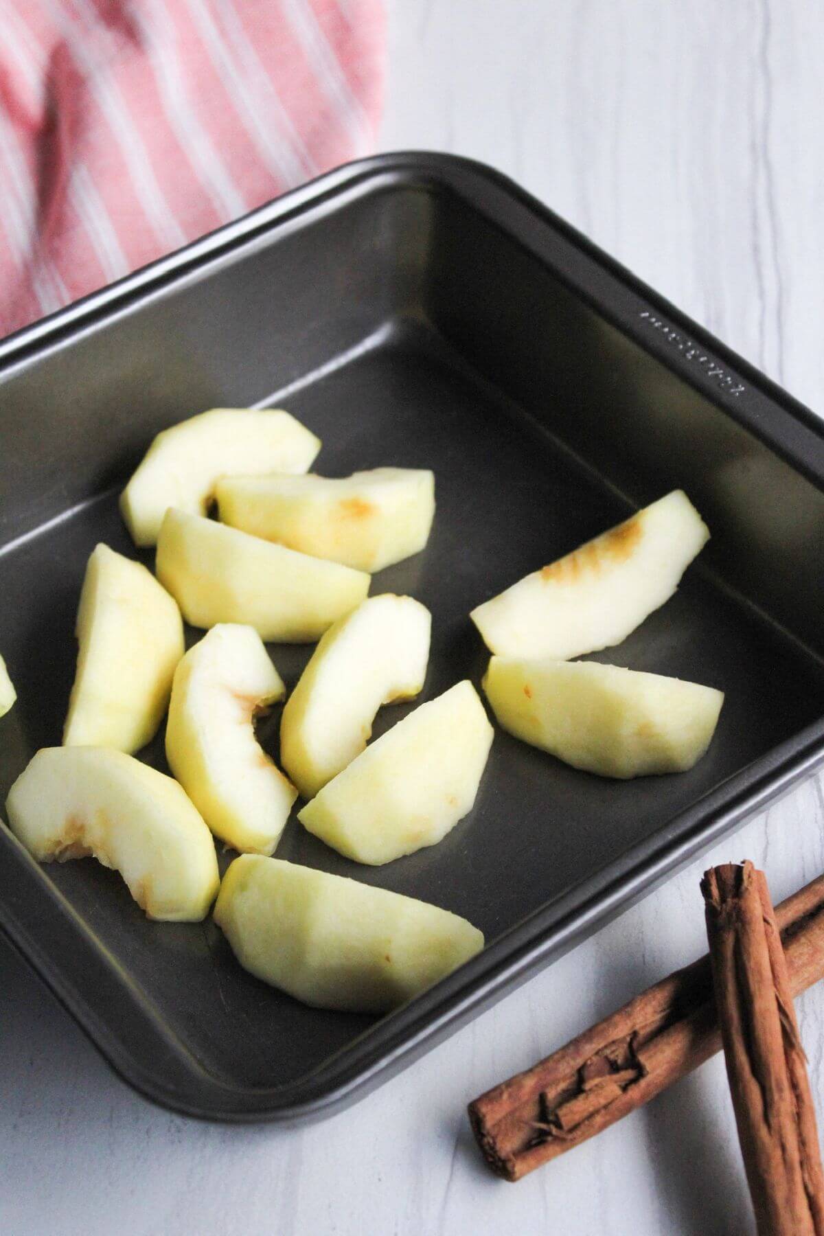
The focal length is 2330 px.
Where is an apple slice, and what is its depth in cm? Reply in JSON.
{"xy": [336, 936], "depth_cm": 59.3}
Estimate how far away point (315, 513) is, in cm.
69.2
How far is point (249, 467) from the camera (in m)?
0.72
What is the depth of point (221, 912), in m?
0.61
